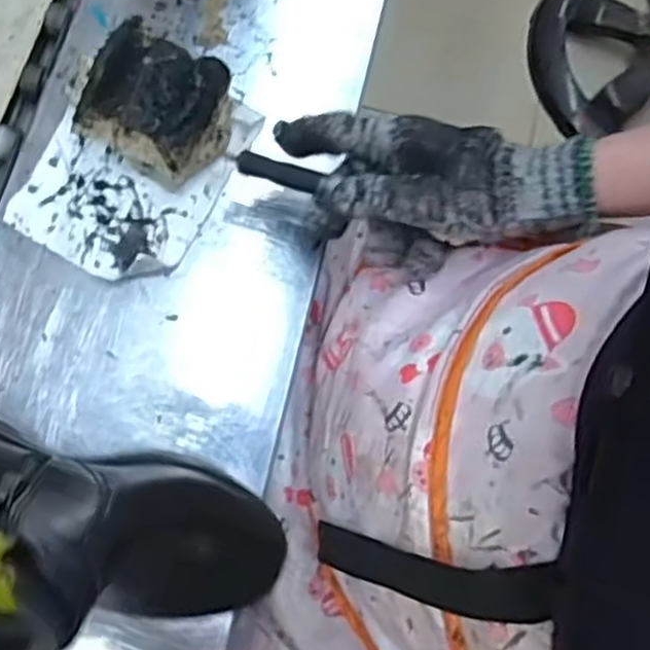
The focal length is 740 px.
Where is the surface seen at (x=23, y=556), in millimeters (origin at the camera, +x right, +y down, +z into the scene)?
(-121, 91, 296)

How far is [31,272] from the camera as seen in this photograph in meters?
0.484

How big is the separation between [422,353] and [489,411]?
5.6 centimetres

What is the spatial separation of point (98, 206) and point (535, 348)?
0.971ft

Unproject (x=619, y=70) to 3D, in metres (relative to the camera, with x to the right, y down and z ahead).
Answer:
(0.520, -0.462, 1.383)

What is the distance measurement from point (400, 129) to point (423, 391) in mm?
150

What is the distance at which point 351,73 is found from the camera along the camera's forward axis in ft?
1.815

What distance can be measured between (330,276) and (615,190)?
207 mm

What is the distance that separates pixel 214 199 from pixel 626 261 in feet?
0.843

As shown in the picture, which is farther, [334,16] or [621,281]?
[334,16]

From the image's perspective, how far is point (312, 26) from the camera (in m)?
0.557

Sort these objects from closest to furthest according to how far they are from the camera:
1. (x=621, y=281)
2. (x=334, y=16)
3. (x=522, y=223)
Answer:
(x=621, y=281)
(x=522, y=223)
(x=334, y=16)

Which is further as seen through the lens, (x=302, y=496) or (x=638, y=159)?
(x=302, y=496)

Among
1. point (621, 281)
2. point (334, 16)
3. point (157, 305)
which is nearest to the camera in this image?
point (621, 281)

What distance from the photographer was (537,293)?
1.325 feet

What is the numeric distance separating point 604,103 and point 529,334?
1151 millimetres

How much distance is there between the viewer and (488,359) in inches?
15.66

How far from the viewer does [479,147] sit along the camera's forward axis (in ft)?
1.395

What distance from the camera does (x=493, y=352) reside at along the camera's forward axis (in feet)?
1.302

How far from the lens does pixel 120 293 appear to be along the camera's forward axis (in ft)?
1.615

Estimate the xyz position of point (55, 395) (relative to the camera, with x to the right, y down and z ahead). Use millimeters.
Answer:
(-177, 46, 475)

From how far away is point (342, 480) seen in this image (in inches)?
18.16

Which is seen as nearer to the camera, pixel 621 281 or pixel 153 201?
pixel 621 281
